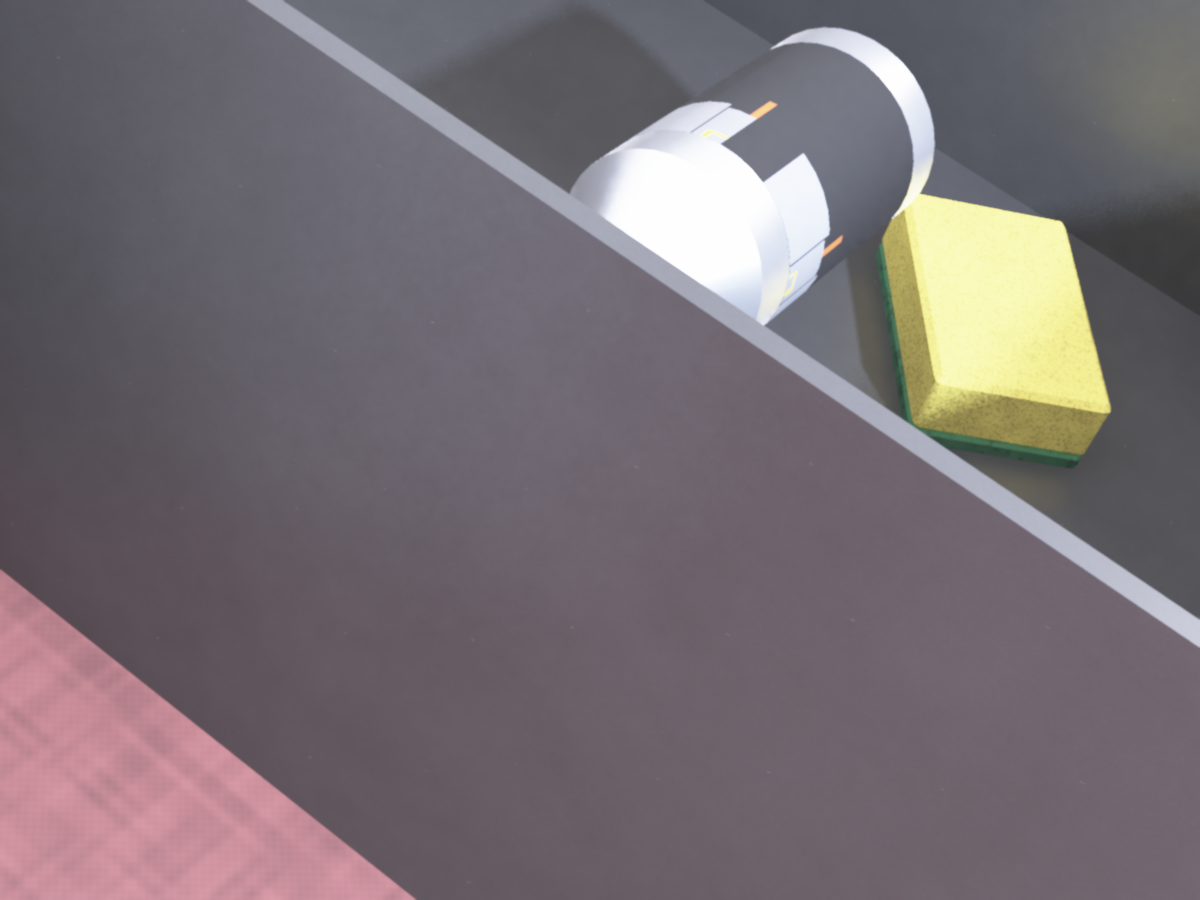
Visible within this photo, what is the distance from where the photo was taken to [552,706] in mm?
478

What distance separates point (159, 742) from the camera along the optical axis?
563 mm

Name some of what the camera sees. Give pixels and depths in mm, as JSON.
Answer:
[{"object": "bottle", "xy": [773, 169], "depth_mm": 607}]

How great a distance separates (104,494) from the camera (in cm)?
53.8

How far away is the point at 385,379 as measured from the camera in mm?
454

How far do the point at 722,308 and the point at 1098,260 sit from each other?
44.3cm

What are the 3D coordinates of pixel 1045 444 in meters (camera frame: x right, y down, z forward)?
(0.146, -0.002, 0.712)

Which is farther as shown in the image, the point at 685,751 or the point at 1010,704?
the point at 685,751

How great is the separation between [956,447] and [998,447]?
0.045 feet

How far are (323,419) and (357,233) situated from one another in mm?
53

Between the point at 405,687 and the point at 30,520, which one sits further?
the point at 30,520

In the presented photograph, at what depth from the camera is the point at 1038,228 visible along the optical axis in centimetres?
75.7

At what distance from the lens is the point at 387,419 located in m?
0.460

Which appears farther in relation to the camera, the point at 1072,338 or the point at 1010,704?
the point at 1072,338

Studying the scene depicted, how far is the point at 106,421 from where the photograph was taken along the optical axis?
1.711 ft

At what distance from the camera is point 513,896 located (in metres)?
0.525

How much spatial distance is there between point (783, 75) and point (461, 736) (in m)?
0.241

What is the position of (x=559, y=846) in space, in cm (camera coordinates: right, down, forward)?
(-0.9, 9.2, 50.3)
